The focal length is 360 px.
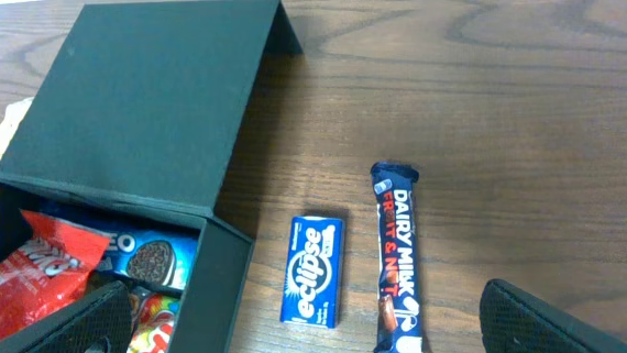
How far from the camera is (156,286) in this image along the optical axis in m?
0.30

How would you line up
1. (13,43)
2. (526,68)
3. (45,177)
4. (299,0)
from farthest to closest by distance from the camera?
1. (13,43)
2. (299,0)
3. (526,68)
4. (45,177)

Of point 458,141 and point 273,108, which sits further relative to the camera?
point 273,108

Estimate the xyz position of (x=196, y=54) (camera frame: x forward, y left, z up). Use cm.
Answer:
(27.5, 9.2, 9.5)

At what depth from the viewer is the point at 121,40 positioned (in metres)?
0.30

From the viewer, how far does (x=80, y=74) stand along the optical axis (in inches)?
11.56

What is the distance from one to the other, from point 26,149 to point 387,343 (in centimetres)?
30.8

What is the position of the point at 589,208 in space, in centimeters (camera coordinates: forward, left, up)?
(25.7, -19.4, -2.3)

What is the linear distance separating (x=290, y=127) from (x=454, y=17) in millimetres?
185

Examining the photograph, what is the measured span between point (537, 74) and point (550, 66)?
0.01 metres

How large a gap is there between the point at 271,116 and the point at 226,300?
0.17m

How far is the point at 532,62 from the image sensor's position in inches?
12.04

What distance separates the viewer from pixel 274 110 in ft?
1.11

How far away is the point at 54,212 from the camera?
0.986 feet

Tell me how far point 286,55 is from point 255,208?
161mm

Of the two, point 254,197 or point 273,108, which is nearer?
point 254,197

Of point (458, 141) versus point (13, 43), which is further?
point (13, 43)

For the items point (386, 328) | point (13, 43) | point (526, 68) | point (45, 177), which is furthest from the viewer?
point (13, 43)

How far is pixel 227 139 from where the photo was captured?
9.45 inches

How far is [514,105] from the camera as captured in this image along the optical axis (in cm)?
29.5

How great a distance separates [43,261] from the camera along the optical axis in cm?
24.5

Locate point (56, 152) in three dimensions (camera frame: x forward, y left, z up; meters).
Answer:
(0.266, 0.198, 0.019)

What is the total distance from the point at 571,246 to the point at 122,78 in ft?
1.17
